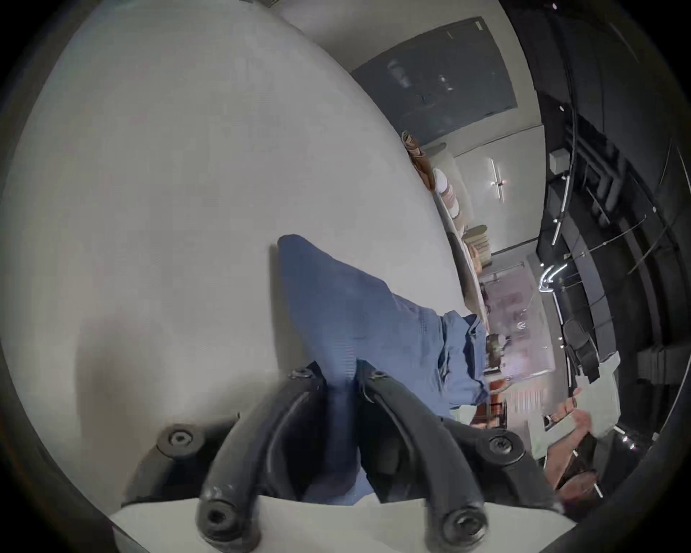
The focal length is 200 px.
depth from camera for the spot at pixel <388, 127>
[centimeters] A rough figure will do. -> 78cm
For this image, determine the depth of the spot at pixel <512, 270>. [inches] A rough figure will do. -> 215in
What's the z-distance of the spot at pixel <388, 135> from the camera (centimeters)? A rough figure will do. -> 66cm
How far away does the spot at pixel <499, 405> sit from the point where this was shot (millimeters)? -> 2401mm
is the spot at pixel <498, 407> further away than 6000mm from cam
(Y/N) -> N
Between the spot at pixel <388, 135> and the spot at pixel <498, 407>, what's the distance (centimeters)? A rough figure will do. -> 414cm
